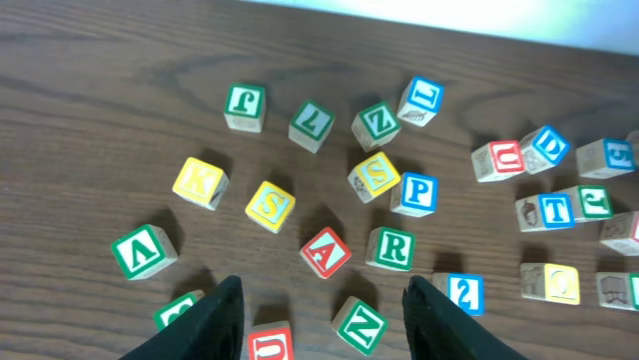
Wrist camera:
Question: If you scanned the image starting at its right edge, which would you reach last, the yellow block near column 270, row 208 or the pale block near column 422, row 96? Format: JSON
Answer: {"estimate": "the yellow block"}

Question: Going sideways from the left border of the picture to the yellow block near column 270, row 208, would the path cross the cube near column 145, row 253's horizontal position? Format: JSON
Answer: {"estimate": "yes"}

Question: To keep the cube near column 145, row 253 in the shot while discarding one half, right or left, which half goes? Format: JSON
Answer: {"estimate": "right"}

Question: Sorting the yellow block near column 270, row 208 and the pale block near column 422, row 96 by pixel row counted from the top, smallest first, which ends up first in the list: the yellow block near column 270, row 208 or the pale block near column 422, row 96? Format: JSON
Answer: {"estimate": "the pale block"}

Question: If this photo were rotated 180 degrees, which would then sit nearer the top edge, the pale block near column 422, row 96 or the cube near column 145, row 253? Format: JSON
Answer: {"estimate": "the cube"}

